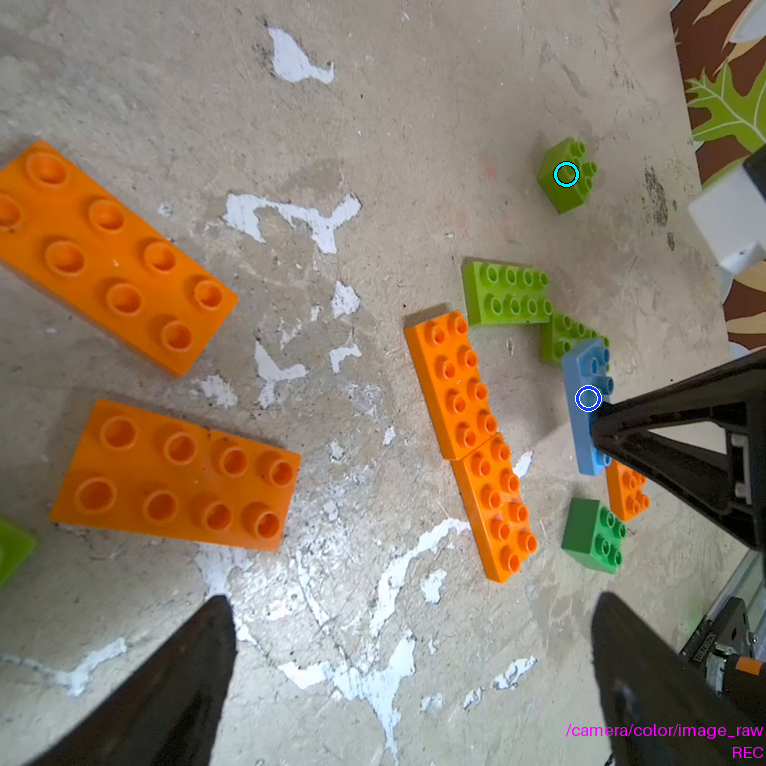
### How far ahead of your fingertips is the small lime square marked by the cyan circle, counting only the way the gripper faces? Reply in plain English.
The small lime square marked by the cyan circle: 24.5 cm.

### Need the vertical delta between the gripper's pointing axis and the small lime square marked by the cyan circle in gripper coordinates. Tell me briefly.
A correction of 7.2 cm up.

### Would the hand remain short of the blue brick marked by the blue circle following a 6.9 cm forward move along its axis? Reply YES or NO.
YES

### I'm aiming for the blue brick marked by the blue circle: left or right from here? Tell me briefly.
Right!

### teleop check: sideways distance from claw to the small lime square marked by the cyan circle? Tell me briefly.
9.9 cm right, more or less.

